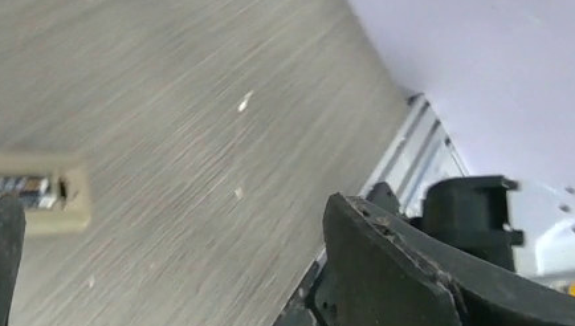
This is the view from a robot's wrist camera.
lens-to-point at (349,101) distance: 66 cm
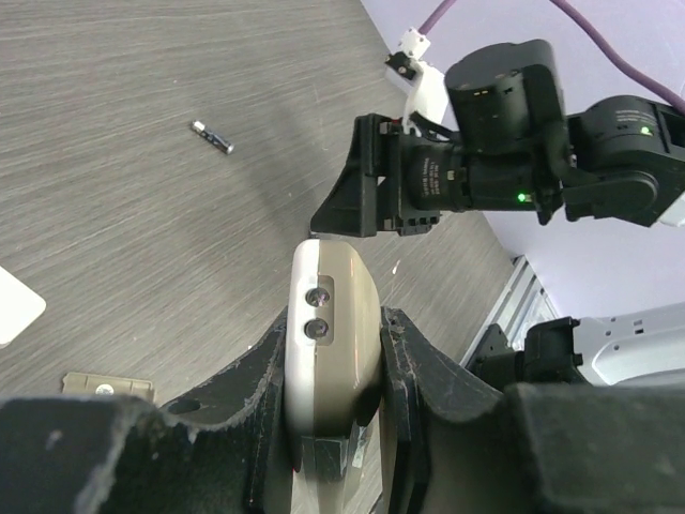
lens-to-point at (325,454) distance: 10 cm
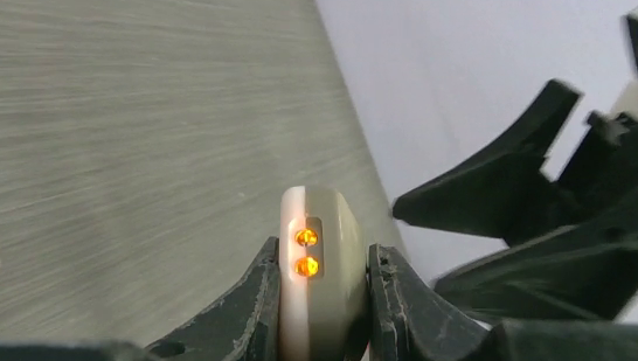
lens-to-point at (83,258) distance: 35 cm
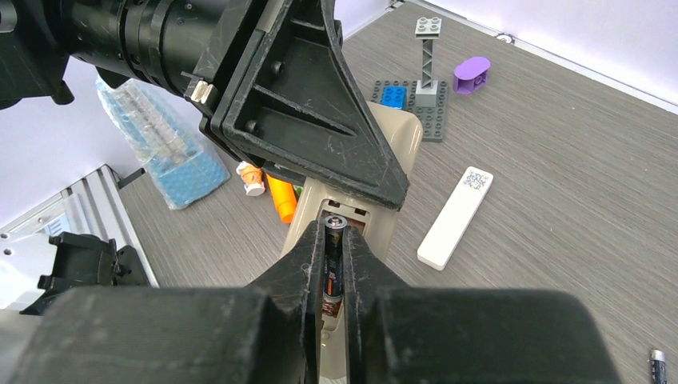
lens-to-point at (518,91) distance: 56 cm
